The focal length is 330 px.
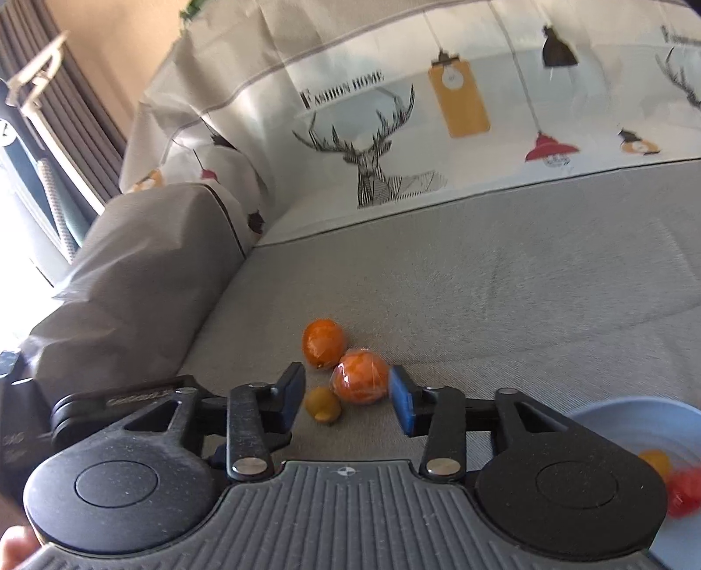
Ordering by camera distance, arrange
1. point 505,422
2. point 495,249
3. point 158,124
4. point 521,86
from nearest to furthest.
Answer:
point 505,422 → point 495,249 → point 521,86 → point 158,124

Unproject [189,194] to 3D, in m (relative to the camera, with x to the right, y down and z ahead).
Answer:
(-0.188, -0.120, 0.349)

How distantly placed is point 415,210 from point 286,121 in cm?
24.8

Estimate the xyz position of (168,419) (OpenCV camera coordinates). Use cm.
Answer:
(-4.9, 3.4, 7.5)

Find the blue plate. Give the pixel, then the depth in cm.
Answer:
(614,410), 12.2 cm

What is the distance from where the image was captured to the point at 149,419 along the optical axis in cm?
7.0

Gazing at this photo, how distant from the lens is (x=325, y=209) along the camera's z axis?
45.8 cm

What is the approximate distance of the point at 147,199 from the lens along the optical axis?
13.77 inches

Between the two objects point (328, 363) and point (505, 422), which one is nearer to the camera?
point (505, 422)

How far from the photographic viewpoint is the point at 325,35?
1.181 ft

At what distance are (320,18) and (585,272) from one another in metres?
0.46

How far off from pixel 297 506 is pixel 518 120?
476 mm

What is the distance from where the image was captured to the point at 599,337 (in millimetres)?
177

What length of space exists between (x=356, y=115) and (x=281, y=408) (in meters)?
0.44

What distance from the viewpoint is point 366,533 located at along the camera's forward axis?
39 millimetres

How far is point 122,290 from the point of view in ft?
0.88

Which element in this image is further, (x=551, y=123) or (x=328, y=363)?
(x=551, y=123)

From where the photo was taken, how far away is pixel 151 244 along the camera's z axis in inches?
12.15
